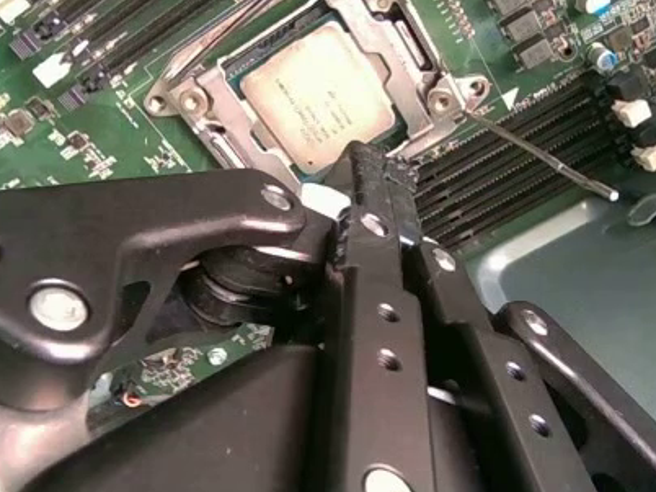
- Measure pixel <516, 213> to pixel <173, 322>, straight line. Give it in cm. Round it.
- 17 centimeters
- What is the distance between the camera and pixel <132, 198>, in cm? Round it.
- 9 centimeters
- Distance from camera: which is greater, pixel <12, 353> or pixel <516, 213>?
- pixel <516, 213>
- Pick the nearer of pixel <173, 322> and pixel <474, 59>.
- pixel <173, 322>
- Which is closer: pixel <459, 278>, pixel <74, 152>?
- pixel <459, 278>
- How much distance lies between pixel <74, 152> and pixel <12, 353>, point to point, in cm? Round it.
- 18 centimeters
